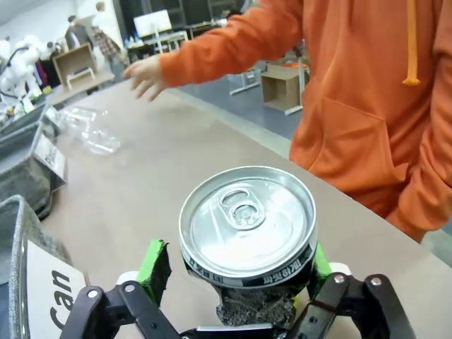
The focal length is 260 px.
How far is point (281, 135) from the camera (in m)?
2.34
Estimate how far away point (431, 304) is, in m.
0.14
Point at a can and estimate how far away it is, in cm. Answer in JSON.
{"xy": [248, 229], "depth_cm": 9.5}
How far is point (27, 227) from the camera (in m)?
0.20
